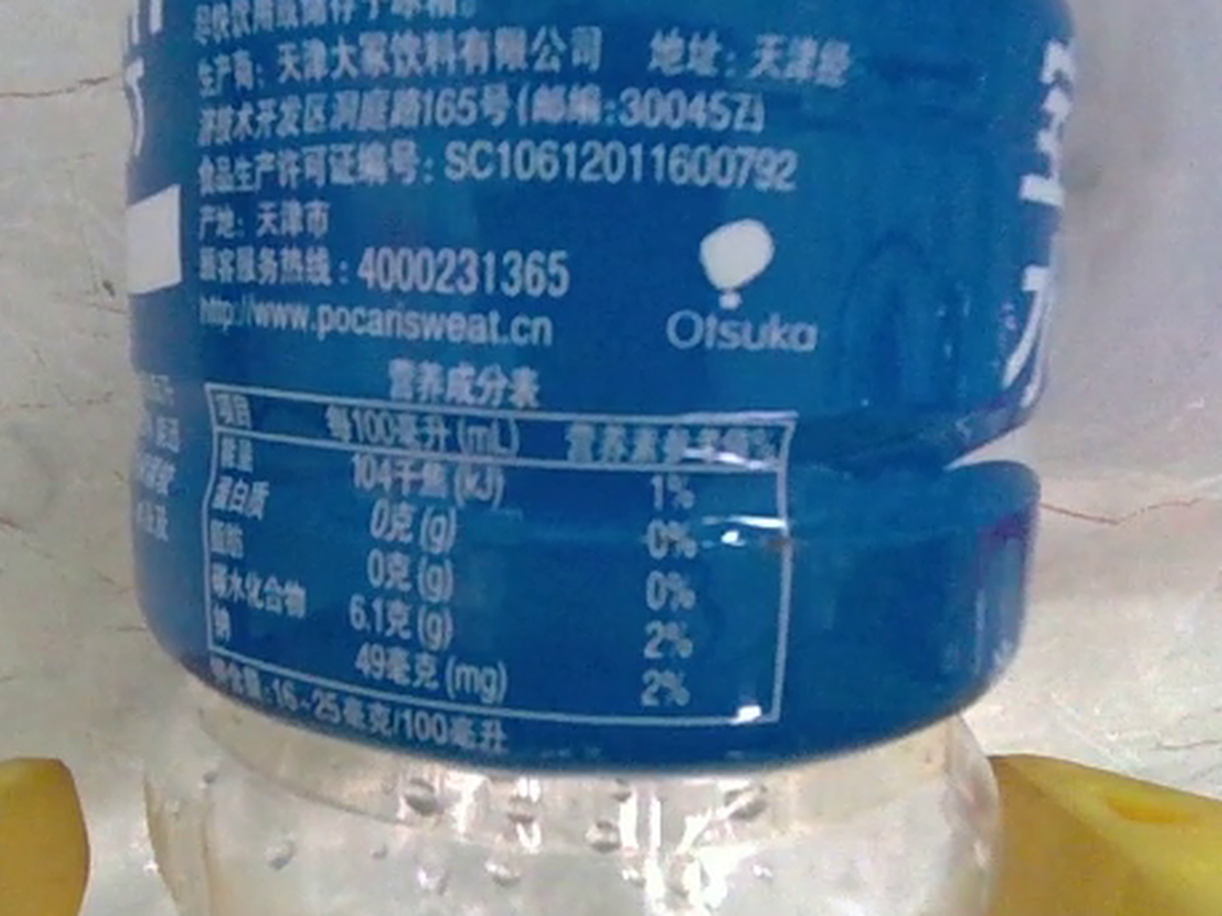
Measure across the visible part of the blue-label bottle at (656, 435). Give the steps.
True size ≈ 4.9 cm
Edges: (139, 435), (1002, 435)
Size in pixels = 1002 − 139 = 863 px
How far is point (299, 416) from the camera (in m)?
0.052
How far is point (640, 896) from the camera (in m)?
0.065
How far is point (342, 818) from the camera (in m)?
0.067
